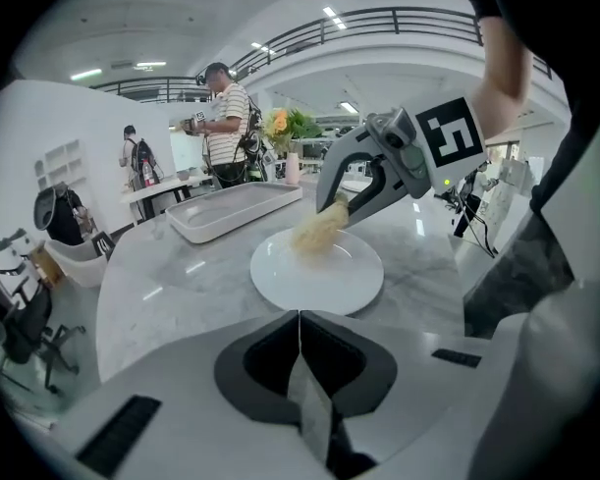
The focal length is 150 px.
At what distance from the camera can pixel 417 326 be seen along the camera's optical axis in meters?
0.106

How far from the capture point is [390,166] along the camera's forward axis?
0.450ft

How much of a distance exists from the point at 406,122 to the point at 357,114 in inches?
113.28

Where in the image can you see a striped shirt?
[230, 117]

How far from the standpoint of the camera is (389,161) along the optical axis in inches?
5.32

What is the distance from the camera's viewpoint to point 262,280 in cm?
15.3

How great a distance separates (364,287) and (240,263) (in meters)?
0.152

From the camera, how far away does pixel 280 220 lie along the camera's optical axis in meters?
0.295

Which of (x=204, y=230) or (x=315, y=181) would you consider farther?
(x=315, y=181)

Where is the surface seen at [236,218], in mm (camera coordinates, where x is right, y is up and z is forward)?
(-115, 39, 254)

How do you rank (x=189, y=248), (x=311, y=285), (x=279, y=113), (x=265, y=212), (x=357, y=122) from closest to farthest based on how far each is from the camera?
(x=311, y=285)
(x=189, y=248)
(x=265, y=212)
(x=279, y=113)
(x=357, y=122)

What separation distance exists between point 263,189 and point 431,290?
49.3cm

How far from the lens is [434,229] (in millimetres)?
266

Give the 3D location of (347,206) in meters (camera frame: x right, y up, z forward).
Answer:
(0.057, 0.040, 0.172)

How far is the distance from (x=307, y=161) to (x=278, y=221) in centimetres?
301.9

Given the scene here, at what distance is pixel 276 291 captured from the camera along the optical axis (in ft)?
0.462

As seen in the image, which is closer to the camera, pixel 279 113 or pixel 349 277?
pixel 349 277

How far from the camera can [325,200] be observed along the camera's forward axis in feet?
0.556
